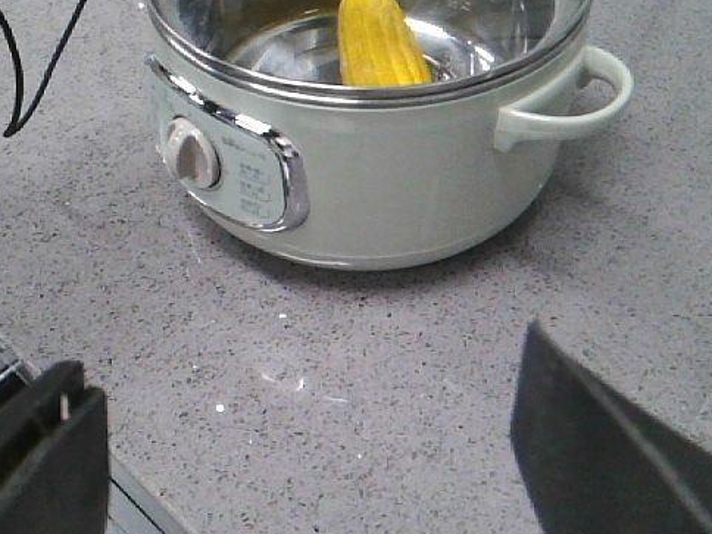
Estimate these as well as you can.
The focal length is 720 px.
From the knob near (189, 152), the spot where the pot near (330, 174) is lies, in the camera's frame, 71 mm right, 13 mm down and 26 mm back.
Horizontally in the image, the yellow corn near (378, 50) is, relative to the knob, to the right.
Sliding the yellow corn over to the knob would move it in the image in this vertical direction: down.
